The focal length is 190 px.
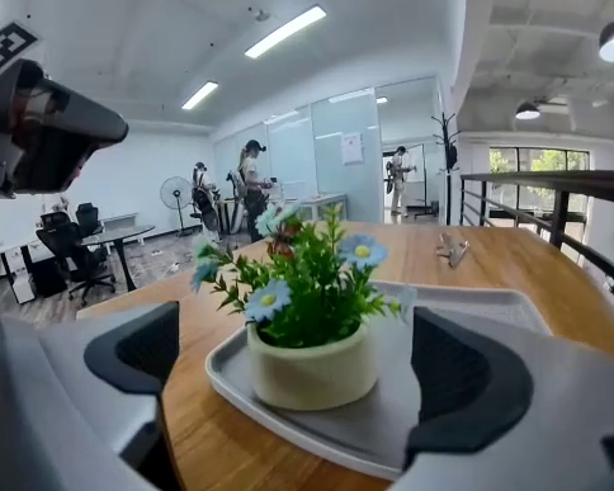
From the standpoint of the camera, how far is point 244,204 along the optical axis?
2.467m

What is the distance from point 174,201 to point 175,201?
32 millimetres

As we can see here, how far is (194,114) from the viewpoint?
3883 mm

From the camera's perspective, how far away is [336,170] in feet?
9.992

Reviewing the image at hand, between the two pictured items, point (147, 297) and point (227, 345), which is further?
point (147, 297)

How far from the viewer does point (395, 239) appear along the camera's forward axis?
0.632m

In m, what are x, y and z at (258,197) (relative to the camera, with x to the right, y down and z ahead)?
(-0.651, -0.637, 2.437)

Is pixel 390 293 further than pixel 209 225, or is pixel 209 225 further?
pixel 209 225

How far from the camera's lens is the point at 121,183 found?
3.256 meters

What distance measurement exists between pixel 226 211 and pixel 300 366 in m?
4.392

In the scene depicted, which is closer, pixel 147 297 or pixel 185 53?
pixel 147 297

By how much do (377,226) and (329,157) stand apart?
8.626 feet

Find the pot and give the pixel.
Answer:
(311, 363)

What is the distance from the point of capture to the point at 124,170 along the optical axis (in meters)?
3.259

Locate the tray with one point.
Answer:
[489,307]

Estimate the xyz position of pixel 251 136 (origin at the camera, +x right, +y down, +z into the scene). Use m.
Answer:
(-1.249, -2.478, 3.818)

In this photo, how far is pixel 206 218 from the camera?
3.301m

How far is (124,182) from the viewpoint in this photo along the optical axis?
3.327 m

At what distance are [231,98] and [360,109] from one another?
3411mm
